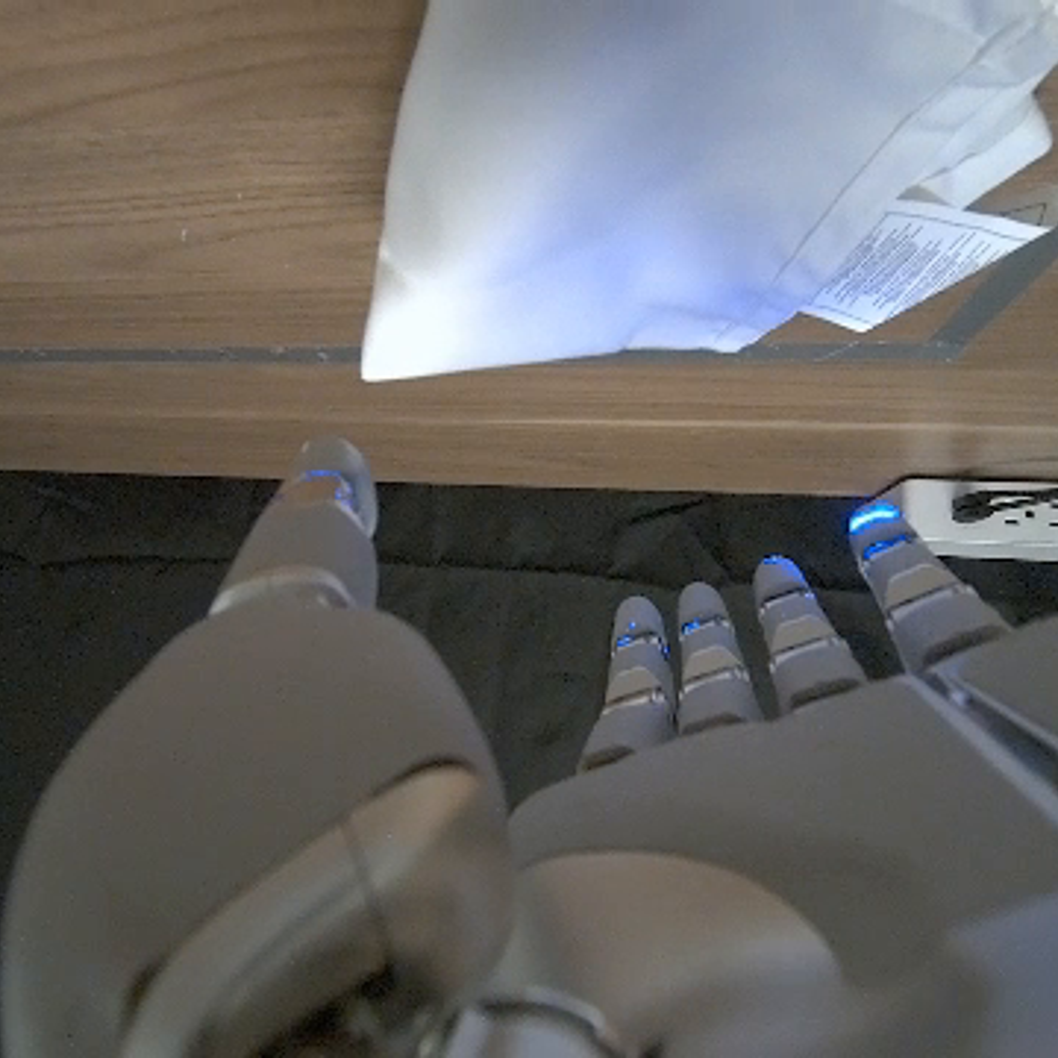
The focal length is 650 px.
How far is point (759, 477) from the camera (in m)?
0.523
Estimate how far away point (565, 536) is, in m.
0.680
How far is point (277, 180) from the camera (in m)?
0.221
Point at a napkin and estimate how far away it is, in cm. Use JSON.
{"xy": [712, 163], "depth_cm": 16.4}
